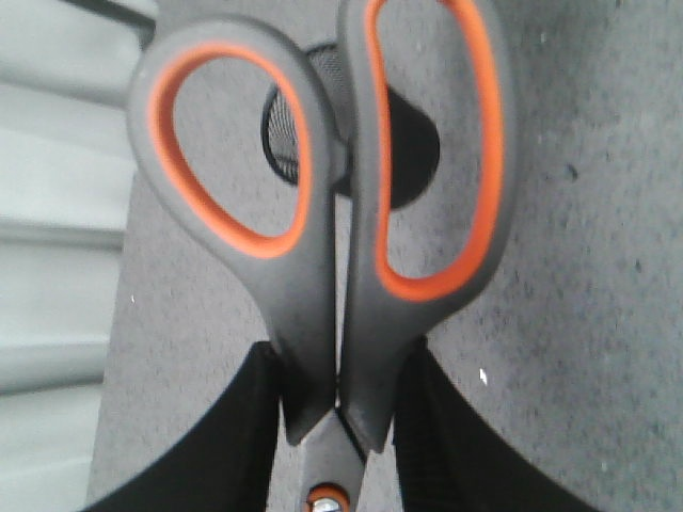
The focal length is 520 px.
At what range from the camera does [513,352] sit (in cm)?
32.7

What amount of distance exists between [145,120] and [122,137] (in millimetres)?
492

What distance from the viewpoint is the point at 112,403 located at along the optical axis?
0.517 m

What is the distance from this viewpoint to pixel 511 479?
68 millimetres

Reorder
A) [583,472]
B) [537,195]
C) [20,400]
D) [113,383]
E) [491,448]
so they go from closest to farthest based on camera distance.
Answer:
[491,448], [583,472], [537,195], [20,400], [113,383]

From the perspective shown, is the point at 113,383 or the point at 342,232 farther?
the point at 113,383

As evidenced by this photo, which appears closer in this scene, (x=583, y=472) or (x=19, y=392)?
(x=583, y=472)

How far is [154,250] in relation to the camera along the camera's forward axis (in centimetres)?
52.2

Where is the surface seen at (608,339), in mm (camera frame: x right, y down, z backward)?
(151, 59, -301)

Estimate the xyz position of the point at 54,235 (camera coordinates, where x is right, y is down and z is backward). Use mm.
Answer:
(-273, 0, -505)

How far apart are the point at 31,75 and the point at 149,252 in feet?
0.640

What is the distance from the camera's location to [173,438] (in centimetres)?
46.6

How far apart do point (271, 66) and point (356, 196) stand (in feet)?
0.088

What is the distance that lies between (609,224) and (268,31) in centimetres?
28.1

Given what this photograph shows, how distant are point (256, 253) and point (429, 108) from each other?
0.313 metres

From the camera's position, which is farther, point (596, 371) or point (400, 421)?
point (596, 371)

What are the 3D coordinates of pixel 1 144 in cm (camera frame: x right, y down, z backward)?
(-28.0, -7.4, -43.6)

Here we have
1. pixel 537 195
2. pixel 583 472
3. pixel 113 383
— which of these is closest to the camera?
pixel 583 472

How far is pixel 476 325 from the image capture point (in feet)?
1.122

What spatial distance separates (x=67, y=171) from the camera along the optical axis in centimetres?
48.8

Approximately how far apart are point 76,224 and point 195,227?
1.542ft

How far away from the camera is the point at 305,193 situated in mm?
96

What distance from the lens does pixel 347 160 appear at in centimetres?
9.7
